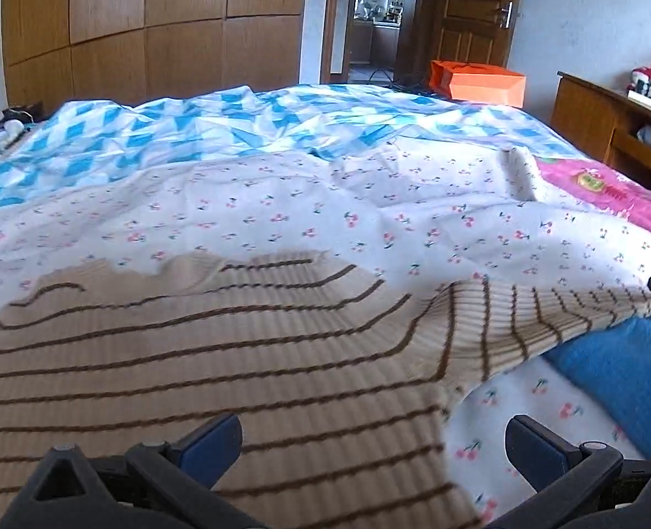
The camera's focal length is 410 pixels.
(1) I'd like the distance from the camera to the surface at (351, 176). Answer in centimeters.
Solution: approximately 57.9 centimeters
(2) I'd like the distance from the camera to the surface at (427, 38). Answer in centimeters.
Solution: approximately 280.7 centimeters
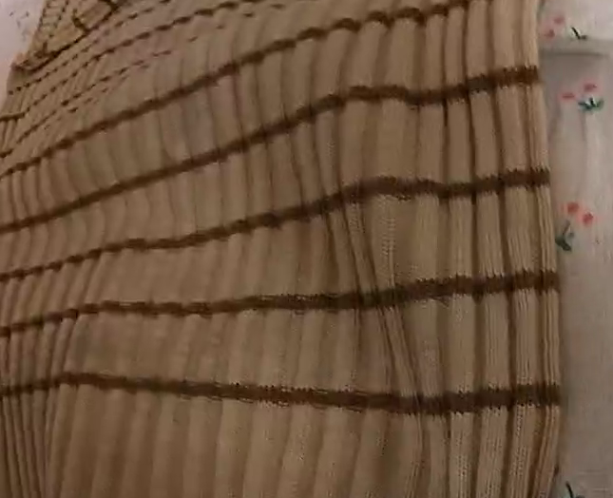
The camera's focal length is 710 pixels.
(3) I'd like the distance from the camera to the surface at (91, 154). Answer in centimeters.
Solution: approximately 28.0 centimeters
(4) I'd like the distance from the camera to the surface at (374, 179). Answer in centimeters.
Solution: approximately 19.4 centimeters
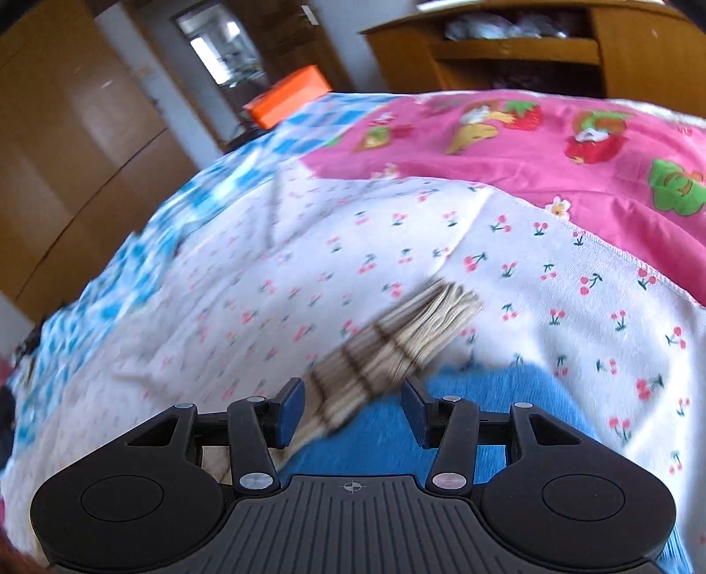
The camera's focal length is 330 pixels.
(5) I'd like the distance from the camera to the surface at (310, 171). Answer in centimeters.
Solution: approximately 48.3 centimeters
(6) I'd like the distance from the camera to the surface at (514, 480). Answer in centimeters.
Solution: approximately 5.2 centimeters
